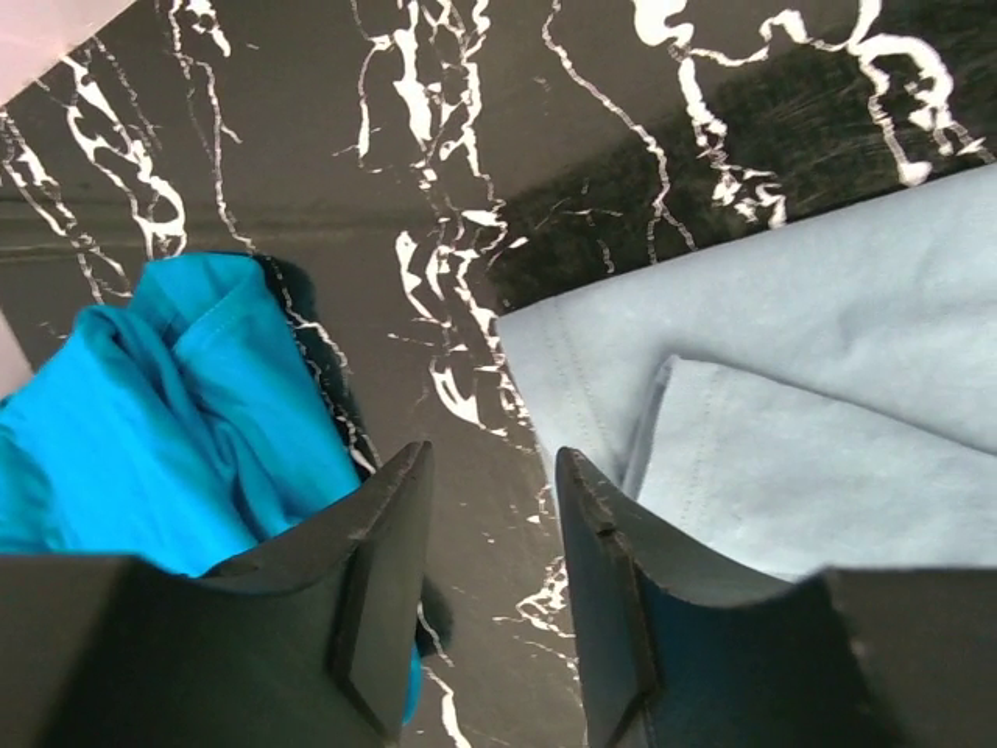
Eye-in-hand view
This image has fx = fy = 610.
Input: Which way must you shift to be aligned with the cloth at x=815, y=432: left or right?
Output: right
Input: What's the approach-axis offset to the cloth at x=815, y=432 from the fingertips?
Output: 3.8 centimetres
